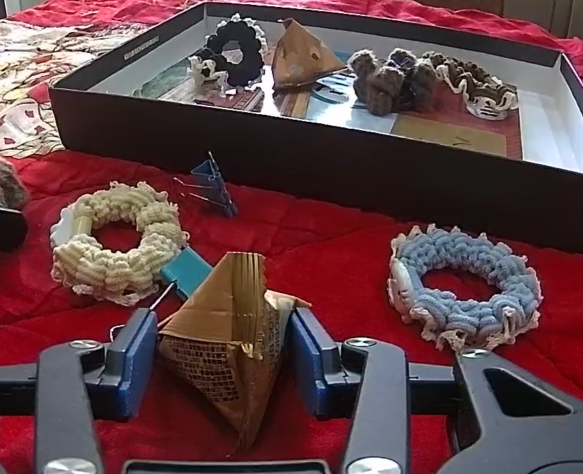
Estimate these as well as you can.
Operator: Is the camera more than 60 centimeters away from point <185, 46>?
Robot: no
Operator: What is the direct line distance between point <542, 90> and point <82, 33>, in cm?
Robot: 44.6 centimeters
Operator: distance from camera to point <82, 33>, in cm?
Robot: 48.0 centimeters
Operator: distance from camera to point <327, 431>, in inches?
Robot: 6.0 inches
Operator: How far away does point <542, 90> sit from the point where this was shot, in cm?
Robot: 37.1 centimeters
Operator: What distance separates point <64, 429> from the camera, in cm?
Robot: 6.4 centimeters
